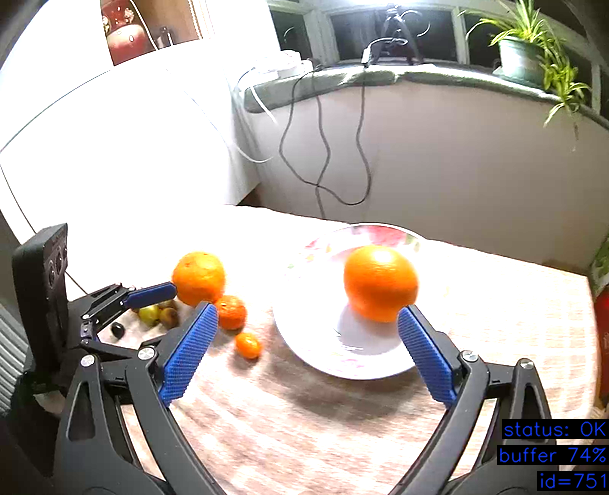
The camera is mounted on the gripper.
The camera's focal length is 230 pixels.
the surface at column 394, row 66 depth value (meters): 0.362
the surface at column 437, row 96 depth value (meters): 0.349
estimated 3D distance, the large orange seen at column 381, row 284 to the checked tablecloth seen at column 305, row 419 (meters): 0.136
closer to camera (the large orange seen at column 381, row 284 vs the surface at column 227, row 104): large orange seen at column 381, row 284
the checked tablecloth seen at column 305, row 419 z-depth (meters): 0.160
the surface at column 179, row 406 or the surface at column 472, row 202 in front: surface at column 179, row 406
